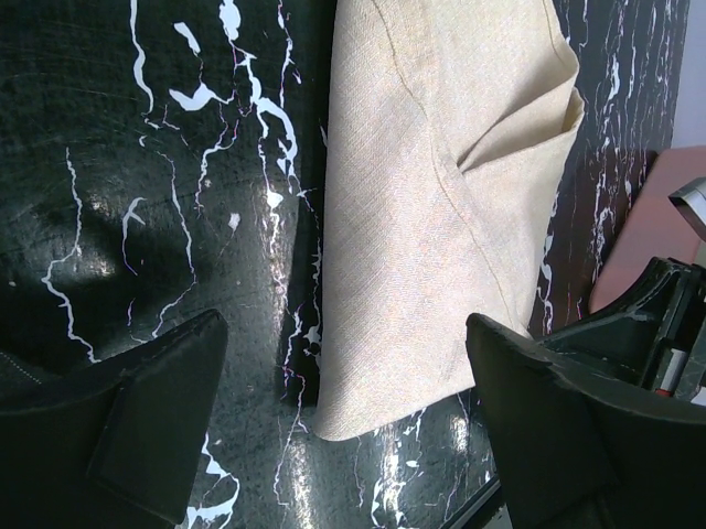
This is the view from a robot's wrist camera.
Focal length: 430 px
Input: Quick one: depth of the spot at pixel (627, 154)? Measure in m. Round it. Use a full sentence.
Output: Along the camera's viewing axis, the spot at pixel (627, 154) is 0.50 m out.
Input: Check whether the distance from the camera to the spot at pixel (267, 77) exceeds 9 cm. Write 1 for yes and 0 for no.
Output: 1
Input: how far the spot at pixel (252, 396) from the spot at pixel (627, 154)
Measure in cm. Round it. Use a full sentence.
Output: In the real scene, the spot at pixel (252, 396) and the spot at pixel (627, 154) are separated by 51 cm, point to point.
